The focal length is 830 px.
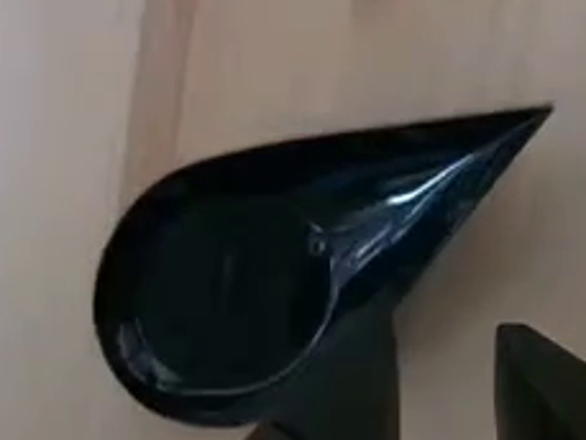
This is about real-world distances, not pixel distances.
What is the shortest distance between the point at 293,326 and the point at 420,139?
4.0 cm

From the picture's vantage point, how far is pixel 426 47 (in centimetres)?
15.5

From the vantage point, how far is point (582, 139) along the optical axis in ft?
0.482

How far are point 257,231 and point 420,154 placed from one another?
0.107ft

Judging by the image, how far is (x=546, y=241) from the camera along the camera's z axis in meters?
0.149

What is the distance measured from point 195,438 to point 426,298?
0.055 m

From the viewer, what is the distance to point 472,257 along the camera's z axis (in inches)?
6.03

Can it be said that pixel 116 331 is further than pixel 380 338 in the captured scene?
Yes

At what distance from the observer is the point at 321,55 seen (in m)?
0.161

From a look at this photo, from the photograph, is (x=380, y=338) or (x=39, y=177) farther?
(x=39, y=177)

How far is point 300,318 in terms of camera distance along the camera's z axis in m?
0.148

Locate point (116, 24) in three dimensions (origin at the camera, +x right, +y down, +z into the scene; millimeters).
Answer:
(-36, -40, 174)

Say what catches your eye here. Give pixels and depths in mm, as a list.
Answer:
- dark teardrop-shaped mini plate [282,267]: 148 mm

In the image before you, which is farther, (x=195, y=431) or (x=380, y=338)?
(x=195, y=431)

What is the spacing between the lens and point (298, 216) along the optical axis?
14.5 centimetres

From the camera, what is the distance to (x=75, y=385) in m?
0.178

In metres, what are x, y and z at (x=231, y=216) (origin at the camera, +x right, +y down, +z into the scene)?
(-0.010, -0.001, 0.151)

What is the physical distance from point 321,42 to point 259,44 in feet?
0.041
